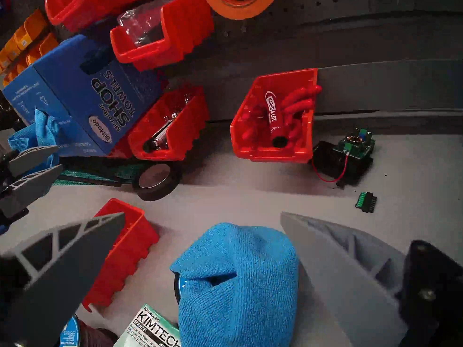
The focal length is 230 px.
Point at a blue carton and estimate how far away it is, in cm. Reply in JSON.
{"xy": [97, 95], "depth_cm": 36.9}
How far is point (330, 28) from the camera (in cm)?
32.2
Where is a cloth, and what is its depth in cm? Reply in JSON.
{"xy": [238, 271], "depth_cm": 17.9}
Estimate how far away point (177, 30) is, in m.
0.290
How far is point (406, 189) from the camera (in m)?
0.295
